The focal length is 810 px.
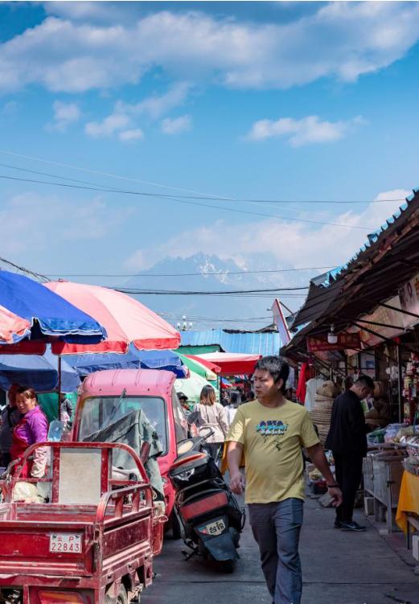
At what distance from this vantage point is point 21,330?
7.23 metres

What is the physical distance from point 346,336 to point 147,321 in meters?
5.24

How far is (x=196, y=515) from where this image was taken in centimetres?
905

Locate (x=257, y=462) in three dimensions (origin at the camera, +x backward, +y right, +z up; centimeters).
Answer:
(-611, 36, -121)

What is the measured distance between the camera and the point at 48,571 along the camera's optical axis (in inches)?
222

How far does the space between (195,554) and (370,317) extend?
6143 millimetres

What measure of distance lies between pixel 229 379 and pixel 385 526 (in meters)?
48.0

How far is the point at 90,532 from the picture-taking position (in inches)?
220

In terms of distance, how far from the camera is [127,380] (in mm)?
11367

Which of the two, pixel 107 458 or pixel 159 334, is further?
pixel 159 334

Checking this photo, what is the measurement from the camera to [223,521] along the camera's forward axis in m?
9.04

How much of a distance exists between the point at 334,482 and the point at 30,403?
448cm

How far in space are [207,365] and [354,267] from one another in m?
21.2

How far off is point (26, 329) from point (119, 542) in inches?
87.1

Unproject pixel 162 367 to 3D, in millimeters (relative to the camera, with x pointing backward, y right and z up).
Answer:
(-19281, -1106, -1564)

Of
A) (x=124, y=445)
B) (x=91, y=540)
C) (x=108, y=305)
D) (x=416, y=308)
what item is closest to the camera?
(x=91, y=540)

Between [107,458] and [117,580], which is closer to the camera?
[117,580]

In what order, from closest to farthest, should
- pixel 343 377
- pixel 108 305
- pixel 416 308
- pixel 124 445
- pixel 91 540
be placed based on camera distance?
pixel 91 540, pixel 124 445, pixel 416 308, pixel 108 305, pixel 343 377

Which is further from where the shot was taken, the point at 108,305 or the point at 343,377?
the point at 343,377

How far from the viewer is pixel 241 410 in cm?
627

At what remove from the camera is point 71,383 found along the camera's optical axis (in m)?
17.7

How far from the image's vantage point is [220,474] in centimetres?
908

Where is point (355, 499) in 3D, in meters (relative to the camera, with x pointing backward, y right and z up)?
(-12.23, 2.19, -2.96)
